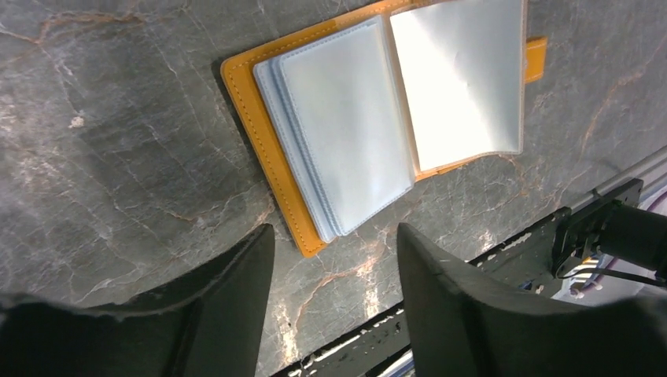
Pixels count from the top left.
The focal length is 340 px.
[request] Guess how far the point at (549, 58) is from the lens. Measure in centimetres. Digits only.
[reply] 26.0
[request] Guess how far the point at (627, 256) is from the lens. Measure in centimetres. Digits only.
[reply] 37.2
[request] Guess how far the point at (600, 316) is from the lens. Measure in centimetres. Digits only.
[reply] 3.8
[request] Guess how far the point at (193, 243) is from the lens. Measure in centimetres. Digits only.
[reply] 15.1
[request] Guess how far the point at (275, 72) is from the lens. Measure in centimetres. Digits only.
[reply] 13.8
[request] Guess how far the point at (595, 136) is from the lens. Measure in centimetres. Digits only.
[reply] 34.5
